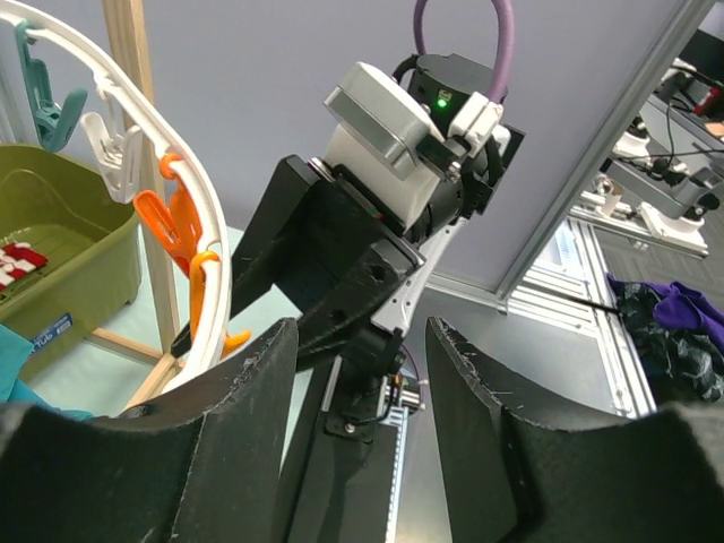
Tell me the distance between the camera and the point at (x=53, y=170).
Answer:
The camera sees the point at (x=53, y=170) at a depth of 25.7 inches.
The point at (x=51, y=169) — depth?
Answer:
The depth of the point at (x=51, y=169) is 25.7 inches.
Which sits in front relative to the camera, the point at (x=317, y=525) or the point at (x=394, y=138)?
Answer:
Between the point at (x=317, y=525) and the point at (x=394, y=138), the lens is nearest to the point at (x=394, y=138).
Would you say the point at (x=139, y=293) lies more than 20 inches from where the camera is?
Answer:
Yes
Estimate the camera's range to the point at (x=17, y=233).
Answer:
Relative to the camera, the point at (x=17, y=233) sits at a depth of 27.0 inches.
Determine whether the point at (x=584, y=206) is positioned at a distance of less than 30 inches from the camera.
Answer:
No
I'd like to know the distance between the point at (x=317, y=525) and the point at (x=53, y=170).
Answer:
The point at (x=317, y=525) and the point at (x=53, y=170) sit about 24.6 inches from each other.
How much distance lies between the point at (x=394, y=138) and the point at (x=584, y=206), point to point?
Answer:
The distance from the point at (x=394, y=138) to the point at (x=584, y=206) is 48.4 inches.
